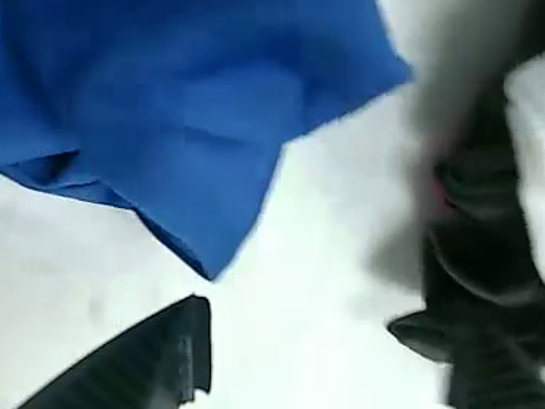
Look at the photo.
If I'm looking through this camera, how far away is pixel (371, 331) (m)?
About 0.223 m
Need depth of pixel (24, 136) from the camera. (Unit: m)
About 0.167 m
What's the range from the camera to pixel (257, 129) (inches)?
About 6.6 in
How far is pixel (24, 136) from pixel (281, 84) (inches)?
About 2.6 in
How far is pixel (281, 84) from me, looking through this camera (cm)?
About 16.6 cm
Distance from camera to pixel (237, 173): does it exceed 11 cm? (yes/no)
Yes
